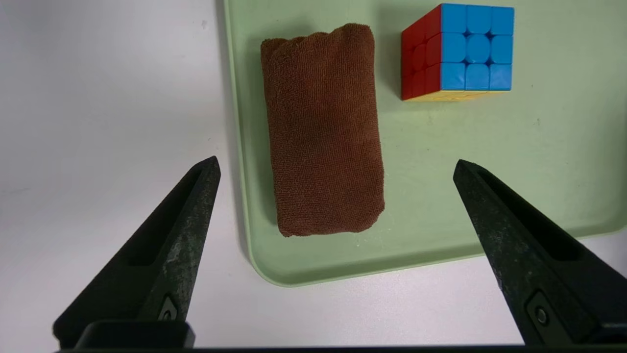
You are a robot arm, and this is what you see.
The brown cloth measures seven centimetres across.
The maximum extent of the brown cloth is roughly twelve centimetres.
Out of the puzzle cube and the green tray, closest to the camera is the puzzle cube.
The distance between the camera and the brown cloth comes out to eighteen centimetres.
